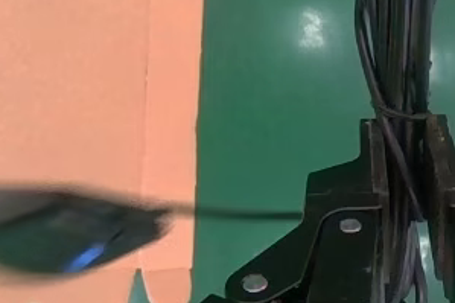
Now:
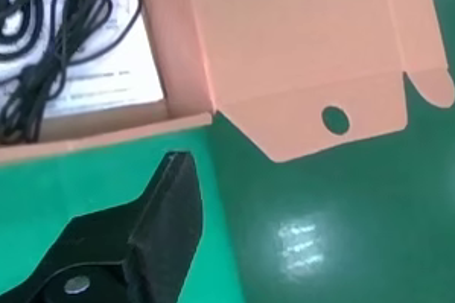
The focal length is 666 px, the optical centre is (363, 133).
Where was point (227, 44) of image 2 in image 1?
out of view
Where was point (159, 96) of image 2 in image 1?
out of view
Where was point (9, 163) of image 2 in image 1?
out of view
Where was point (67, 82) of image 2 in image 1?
out of view
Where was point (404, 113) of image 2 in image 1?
out of view
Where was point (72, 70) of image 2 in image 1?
out of view
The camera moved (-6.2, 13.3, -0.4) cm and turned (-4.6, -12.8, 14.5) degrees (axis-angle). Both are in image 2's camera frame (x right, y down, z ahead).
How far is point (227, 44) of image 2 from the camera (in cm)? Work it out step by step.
Match in image 1: out of view, so can't triangulate
Depth by eye ≈ 43.4 cm
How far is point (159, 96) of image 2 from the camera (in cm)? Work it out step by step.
Match in image 1: out of view, so can't triangulate
Depth by eye ≈ 45.6 cm
